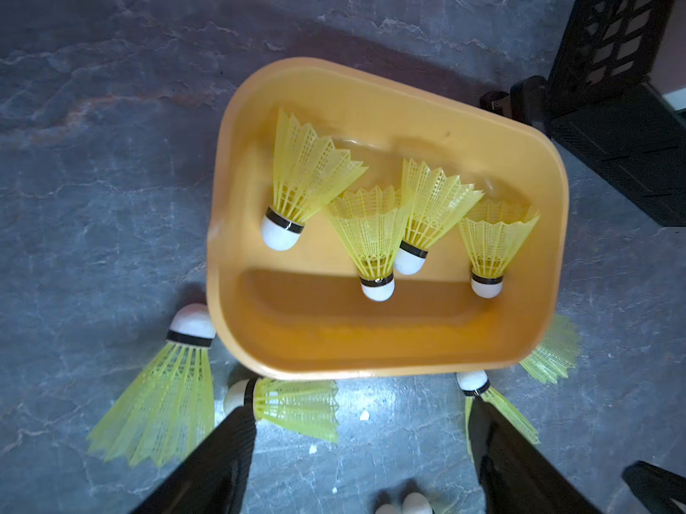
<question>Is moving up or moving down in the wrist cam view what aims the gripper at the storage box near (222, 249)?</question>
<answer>up</answer>
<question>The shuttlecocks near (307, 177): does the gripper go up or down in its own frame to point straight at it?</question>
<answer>up</answer>
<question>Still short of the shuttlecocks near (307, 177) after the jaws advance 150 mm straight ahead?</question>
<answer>no</answer>
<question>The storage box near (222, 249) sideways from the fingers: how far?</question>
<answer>71 mm left</answer>
